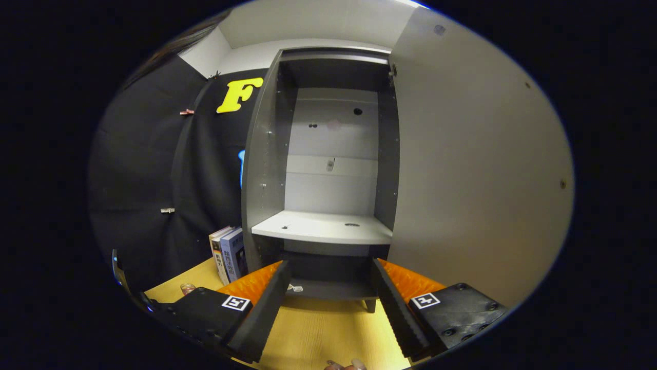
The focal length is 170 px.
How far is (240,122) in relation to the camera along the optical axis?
808mm

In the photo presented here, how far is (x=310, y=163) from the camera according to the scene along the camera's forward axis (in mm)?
644

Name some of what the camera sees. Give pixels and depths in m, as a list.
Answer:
- cabinet (328, 174): 0.644 m

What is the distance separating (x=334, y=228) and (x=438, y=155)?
33.8 cm

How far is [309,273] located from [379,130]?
679mm

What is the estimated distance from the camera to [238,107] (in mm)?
823

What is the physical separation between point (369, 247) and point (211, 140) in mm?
1138

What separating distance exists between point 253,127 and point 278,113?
0.18 meters

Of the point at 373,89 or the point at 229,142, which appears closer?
the point at 373,89

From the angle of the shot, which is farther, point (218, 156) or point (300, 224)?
point (218, 156)

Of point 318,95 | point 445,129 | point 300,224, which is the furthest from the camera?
point 318,95

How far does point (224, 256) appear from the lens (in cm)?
43.7

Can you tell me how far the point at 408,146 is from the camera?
31.6cm

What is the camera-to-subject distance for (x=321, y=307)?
42.4 centimetres

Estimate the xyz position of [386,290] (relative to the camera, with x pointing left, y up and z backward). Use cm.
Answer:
(-4.1, -8.3, -9.4)

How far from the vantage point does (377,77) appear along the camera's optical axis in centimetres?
47.3

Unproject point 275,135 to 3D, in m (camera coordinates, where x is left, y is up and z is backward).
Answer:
(0.175, 0.198, -0.490)

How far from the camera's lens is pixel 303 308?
410mm
